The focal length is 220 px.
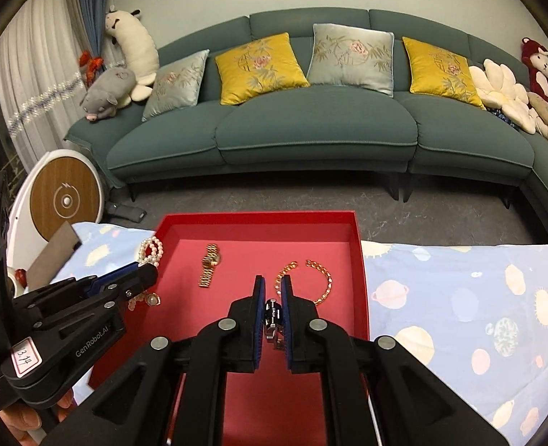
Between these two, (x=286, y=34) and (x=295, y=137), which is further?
(x=286, y=34)

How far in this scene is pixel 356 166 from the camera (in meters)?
0.712

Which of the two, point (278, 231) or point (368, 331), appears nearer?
point (368, 331)

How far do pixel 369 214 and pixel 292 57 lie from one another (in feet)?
2.737

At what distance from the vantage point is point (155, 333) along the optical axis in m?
0.201

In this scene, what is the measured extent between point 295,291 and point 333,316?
0.156 feet

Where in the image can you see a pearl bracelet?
(152,251)

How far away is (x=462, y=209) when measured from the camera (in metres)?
0.720

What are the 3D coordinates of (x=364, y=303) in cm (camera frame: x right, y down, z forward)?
(7.2, 6.4, 15.8)

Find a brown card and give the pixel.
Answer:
(56, 253)

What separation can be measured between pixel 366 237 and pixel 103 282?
756 mm

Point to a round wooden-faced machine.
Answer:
(65, 201)

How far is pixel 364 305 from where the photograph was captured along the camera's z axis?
15.5 cm

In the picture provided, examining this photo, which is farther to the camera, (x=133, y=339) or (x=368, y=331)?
(x=133, y=339)

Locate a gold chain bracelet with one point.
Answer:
[323, 282]

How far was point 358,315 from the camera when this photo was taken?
0.173 m

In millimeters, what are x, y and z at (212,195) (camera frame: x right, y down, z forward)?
(-299, -132, 1054)

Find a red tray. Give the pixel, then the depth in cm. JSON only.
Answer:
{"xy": [258, 217], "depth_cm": 25.1}

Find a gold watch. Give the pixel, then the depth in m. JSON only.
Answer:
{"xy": [209, 265], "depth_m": 0.255}

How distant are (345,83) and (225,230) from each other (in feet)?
3.053

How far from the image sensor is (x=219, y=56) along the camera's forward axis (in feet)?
3.080

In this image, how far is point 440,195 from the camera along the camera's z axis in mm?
801

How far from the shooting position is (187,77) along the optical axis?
36.91 inches
